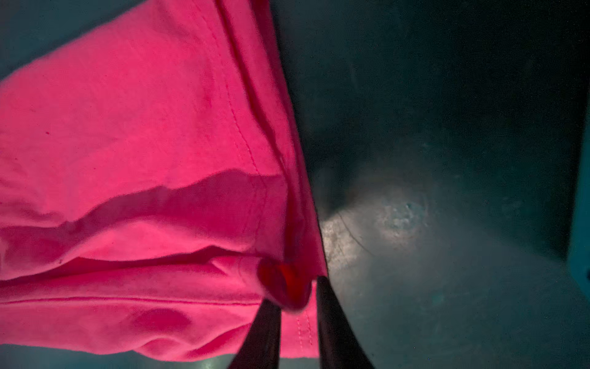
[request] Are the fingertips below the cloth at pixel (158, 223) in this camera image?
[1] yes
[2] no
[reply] [1] yes
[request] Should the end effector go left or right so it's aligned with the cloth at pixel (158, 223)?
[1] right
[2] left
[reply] [2] left
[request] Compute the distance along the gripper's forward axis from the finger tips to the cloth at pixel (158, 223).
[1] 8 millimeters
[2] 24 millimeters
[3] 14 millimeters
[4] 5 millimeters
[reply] [2] 24 millimeters
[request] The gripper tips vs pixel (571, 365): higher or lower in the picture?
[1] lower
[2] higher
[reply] [2] higher
